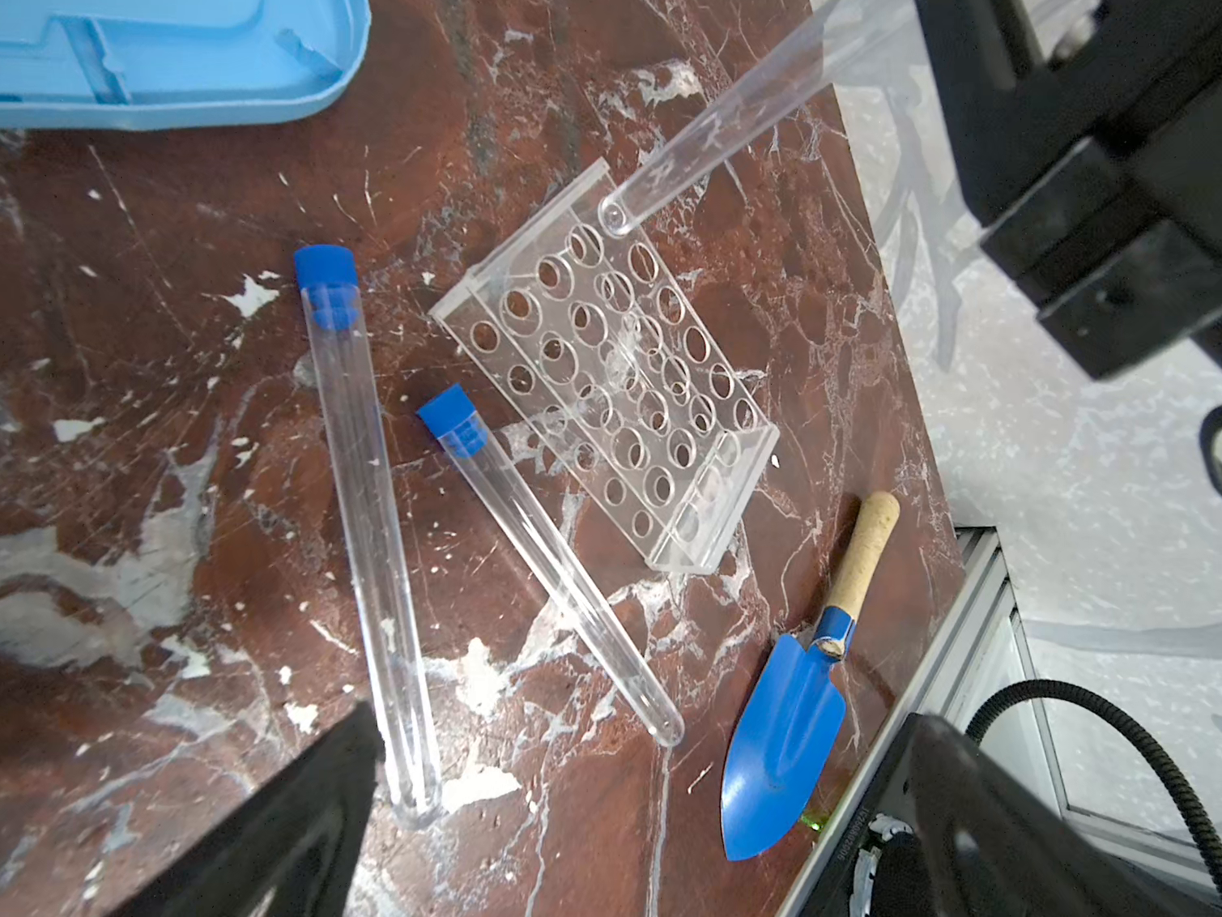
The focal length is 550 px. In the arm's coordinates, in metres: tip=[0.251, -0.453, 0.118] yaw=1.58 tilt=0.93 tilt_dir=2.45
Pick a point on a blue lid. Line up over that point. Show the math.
Blue lid: at (117, 79)
Where the gripper would land: (416, 664)
Gap right in the picture ≈ -0.087 m
Gap up in the picture ≈ 0.140 m
Picture right, in the arm's axes = (cos(yaw), sin(yaw)) = (cos(1.58), sin(1.58)) = (-0.009, 1.000)
Picture up, in the arm's axes = (-sin(yaw), cos(yaw)) = (-1.000, -0.009)
Move = gap right × picture right + gap up × picture up = -0.087 × (-0.009, 1.000) + 0.140 × (-1.000, -0.009) = (-0.139, -0.088) m
Goal = tip + move = (0.251, -0.453) + (-0.139, -0.088) = (0.112, -0.541) m
Length of the move = √((-0.139)² + (-0.088)²) = 0.165 m
Already lined up (within 0.02 m)? 0.165 ≥ 0.02, so no
